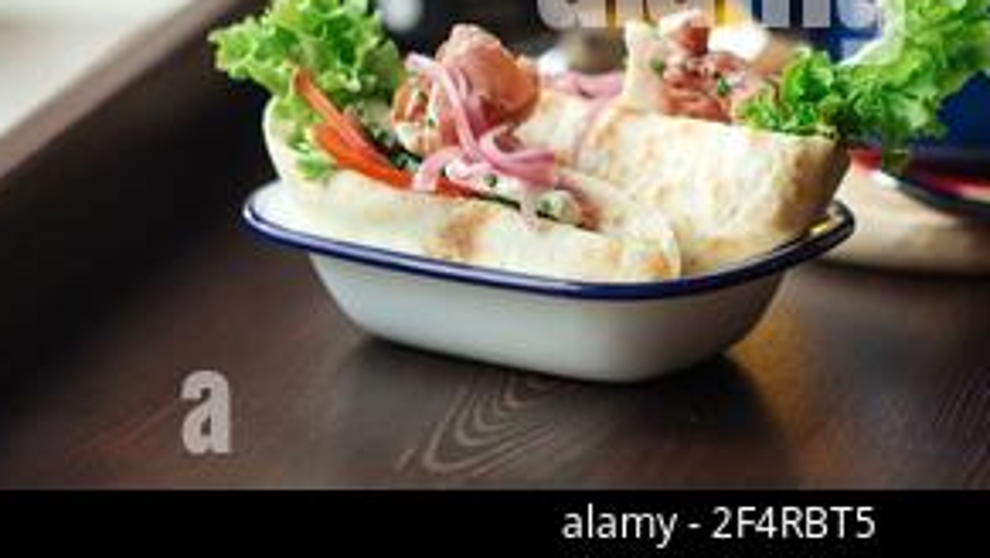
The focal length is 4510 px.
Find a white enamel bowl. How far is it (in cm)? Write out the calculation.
Location: (549, 307)
Endpoints: (250, 226), (760, 314)
Apparent size = sqrt((760 - 250)**2 + (314 - 226)**2) = 518 px
Actual size ~ 15.8 cm
Depth = focal length * actual size / apparent size = 4510 * 15.8 / 518 = 137.6 cm
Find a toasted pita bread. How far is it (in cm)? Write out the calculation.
Location: (477, 226)
Endpoints: (284, 199), (678, 256)
Apparent size = sqrt((678 - 284)**2 + (256 - 199)**2) = 398 px
Actual size ~ 12.0 cm
Depth = focal length * actual size / apparent size = 4510 * 12.0 / 398 = 136.0 cm
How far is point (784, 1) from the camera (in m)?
1.534
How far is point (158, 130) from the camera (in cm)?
154.5
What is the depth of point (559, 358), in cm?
137.8
